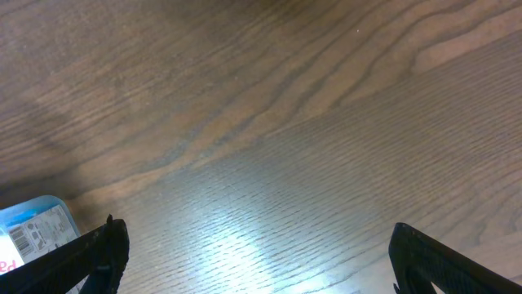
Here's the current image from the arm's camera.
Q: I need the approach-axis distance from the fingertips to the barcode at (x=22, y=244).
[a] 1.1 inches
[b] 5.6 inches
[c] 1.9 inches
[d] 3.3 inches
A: [d] 3.3 inches
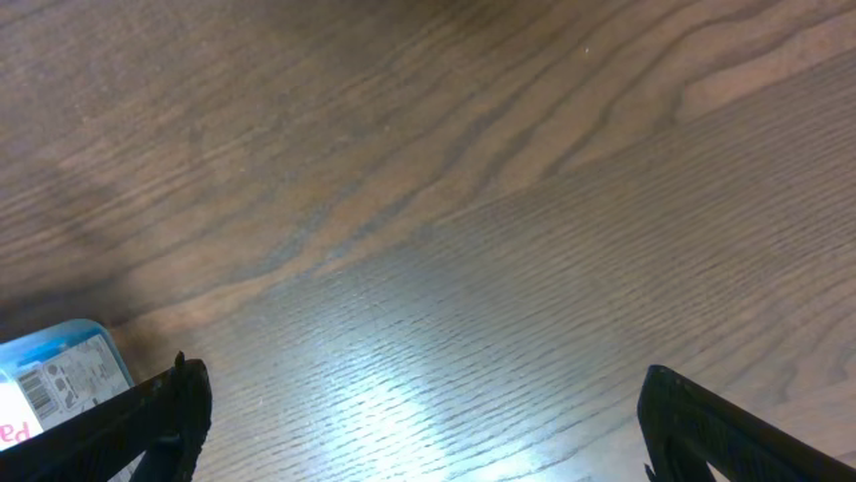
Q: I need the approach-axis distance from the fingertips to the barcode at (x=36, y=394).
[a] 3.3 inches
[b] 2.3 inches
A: [a] 3.3 inches
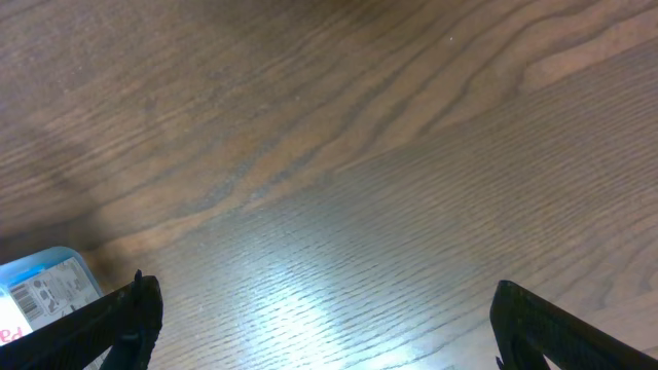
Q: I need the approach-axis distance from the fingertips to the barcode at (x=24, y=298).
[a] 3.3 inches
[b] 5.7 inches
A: [a] 3.3 inches
